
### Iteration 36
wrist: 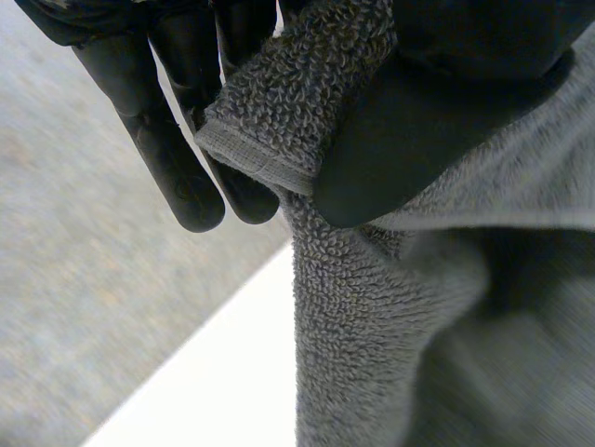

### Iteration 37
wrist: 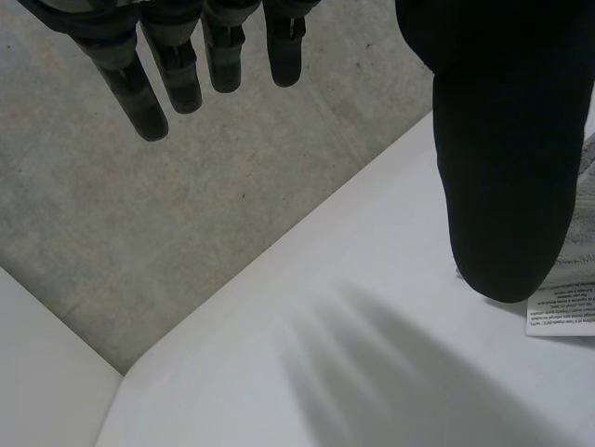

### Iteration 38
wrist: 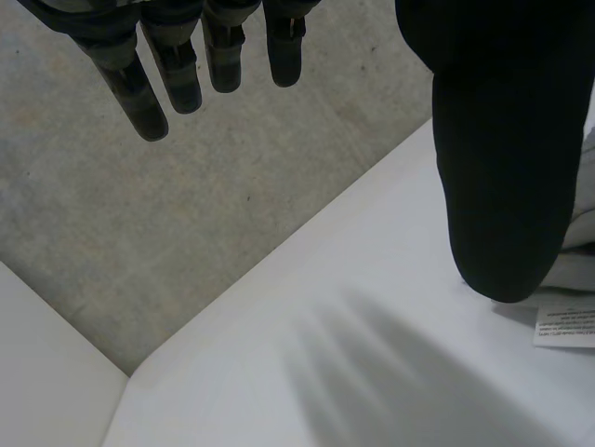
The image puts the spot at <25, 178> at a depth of 56 centimetres.
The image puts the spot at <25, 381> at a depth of 44 centimetres.
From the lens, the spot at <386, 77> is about 67 centimetres away.
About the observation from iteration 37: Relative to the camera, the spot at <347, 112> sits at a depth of 66 centimetres.
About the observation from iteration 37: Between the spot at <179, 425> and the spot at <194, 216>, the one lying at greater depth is the spot at <194, 216>.
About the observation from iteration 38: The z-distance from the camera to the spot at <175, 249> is 63 centimetres.
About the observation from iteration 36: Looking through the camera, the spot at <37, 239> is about 56 centimetres away.
